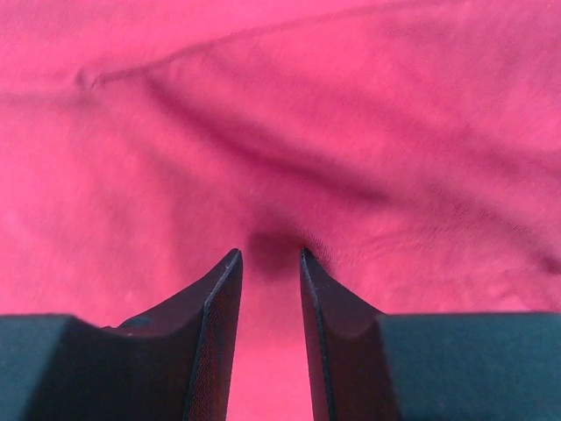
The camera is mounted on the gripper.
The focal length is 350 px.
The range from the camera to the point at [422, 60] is 136 millimeters.
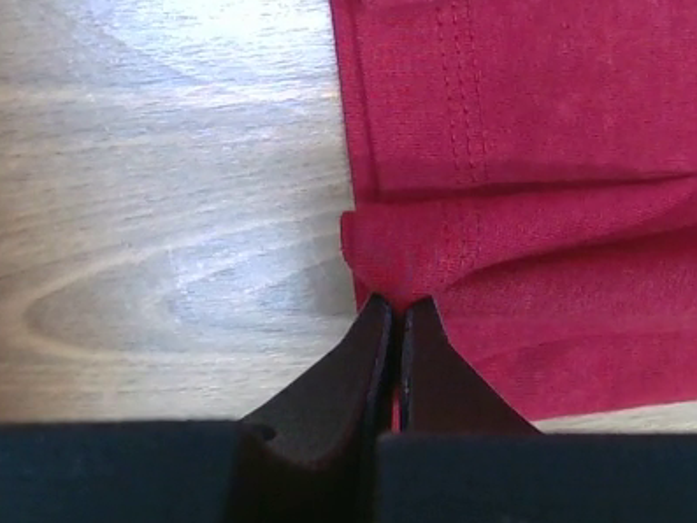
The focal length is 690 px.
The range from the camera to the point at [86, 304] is 174 millimeters.
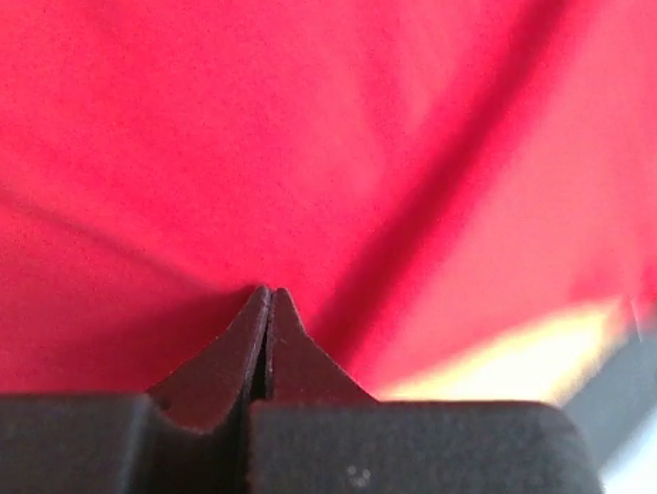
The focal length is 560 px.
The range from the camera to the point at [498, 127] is 172 millimeters.
